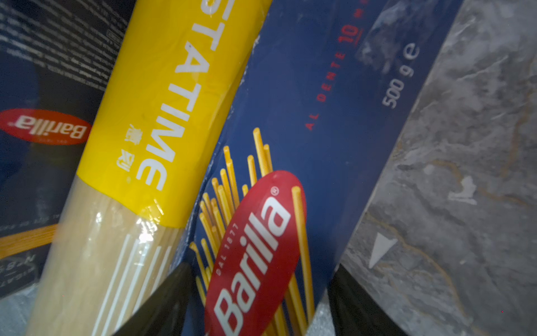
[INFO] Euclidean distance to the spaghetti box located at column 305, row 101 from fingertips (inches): 3.1
